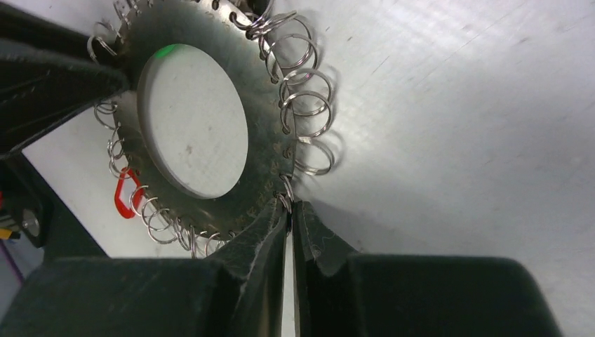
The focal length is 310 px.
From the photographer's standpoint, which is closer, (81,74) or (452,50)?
(452,50)

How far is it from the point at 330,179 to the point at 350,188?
0.010 m

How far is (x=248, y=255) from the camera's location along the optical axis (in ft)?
0.256

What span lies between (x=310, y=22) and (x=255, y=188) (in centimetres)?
8.4

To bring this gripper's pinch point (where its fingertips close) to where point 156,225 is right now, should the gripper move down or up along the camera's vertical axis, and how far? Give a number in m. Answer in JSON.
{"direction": "down", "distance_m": 0.023}

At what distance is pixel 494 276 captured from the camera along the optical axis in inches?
1.27

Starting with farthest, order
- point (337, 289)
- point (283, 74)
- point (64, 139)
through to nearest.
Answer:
point (64, 139)
point (283, 74)
point (337, 289)

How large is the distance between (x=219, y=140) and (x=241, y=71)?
0.042m

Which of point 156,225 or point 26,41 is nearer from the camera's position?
point 26,41

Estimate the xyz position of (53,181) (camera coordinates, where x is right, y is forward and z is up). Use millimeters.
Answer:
(-229, 285, -13)

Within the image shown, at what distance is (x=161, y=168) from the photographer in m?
0.201

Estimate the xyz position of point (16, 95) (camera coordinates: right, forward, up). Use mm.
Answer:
(-137, 148, 35)

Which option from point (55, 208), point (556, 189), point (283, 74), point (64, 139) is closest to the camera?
point (556, 189)

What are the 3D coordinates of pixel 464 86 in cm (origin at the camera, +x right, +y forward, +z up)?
(6.1, 10.9, 3.0)

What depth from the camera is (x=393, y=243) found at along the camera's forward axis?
13.6cm

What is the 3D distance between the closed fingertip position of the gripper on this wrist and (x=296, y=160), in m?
0.022

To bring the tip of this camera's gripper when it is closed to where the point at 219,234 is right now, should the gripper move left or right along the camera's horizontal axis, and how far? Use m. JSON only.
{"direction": "left", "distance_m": 0.042}

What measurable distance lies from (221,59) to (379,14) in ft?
0.256

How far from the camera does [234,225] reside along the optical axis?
6.93 inches

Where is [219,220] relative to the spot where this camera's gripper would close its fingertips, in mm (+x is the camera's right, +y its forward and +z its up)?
(-42, 32, -13)

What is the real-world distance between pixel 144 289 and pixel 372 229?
0.395 ft

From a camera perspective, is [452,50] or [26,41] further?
[26,41]

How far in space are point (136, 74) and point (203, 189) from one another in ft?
0.270

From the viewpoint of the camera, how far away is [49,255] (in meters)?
0.324

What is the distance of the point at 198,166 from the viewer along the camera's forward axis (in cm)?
18.4

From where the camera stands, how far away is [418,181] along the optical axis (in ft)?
0.408

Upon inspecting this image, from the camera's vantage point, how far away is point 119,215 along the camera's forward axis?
0.242m
